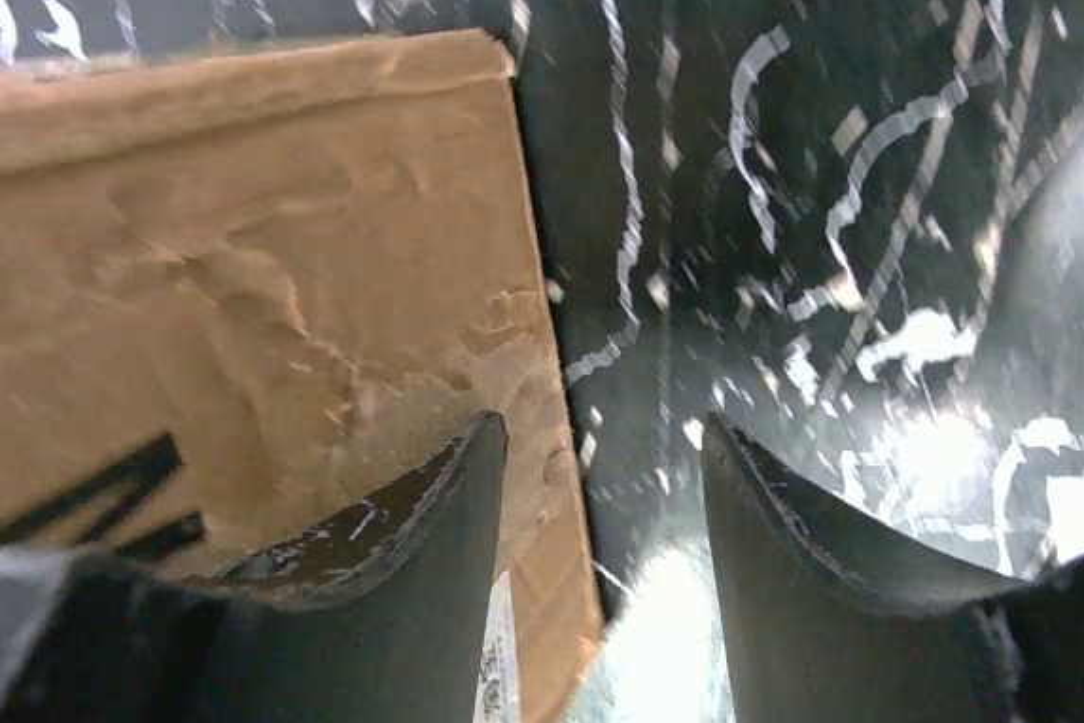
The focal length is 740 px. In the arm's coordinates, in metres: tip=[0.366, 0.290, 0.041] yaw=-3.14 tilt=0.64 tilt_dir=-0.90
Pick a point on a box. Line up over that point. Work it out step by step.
Box: at (271, 252)
Spot straight below the gripper: (657, 377)
Gap right in the picture ≈ -0.033 m
Gap up in the picture ≈ 0.045 m
Picture right, in the arm's axes = (cos(yaw), sin(yaw)) = (cos(-3.14), sin(-3.14)) = (-1.000, -0.002)
Picture up, in the arm's axes = (-sin(yaw), cos(yaw)) = (0.002, -1.000)
Move = gap right × picture right + gap up × picture up = -0.033 × (-1.000, -0.002) + 0.045 × (0.002, -1.000) = (0.033, -0.045) m
Goal = tip + move = (0.366, 0.290) + (0.033, -0.045) = (0.399, 0.245) m
Length of the move = √(0.033² + (-0.045)²) = 0.056 m
Lined up before the move (within 0.02 m)? 0.056 ≥ 0.02, so no
